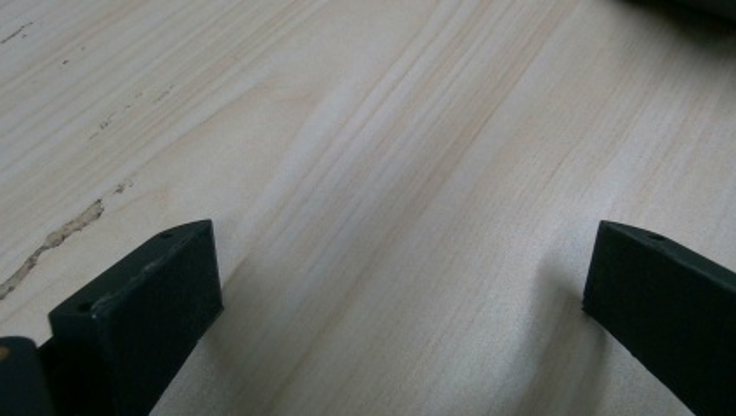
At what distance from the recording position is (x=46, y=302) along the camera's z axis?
9.6 centimetres

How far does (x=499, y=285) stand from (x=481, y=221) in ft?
0.060

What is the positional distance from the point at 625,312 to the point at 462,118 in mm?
70

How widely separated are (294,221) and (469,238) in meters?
0.049

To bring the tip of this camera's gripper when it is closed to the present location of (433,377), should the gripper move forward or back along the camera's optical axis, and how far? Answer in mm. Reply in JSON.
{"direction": "back", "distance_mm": 24}

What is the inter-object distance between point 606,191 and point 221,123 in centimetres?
11.8

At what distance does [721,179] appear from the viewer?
0.110 m

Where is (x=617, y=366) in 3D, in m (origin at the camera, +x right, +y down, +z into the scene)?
(0.060, 0.038, 0.089)

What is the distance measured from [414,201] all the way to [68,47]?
5.25 inches

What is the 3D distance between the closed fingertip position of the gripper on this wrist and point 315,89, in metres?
0.055

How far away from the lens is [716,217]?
0.105 meters

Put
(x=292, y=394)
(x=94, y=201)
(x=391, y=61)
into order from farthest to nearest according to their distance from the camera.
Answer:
(x=391, y=61)
(x=94, y=201)
(x=292, y=394)

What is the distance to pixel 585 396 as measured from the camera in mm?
87

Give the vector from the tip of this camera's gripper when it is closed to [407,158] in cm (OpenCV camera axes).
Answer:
(0.2, -2.1, 0.1)

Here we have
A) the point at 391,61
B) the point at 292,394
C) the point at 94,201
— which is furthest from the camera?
the point at 391,61

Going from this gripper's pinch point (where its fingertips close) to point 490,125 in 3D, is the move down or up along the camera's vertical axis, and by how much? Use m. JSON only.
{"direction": "up", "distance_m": 0.032}

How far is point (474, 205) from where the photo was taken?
10.7 centimetres

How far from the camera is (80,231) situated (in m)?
0.104

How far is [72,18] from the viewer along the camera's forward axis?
0.452ft

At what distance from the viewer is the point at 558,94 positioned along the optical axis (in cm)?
12.3

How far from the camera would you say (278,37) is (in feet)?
0.438

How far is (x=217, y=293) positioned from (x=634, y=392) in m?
0.101

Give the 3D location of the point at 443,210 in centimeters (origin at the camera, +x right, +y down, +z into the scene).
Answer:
(2.2, 0.1, 10.6)

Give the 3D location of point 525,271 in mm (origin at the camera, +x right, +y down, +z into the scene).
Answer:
(42, 17, 99)

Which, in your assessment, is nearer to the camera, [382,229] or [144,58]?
[382,229]

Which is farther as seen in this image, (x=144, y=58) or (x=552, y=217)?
(x=144, y=58)

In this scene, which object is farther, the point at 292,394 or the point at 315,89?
the point at 315,89
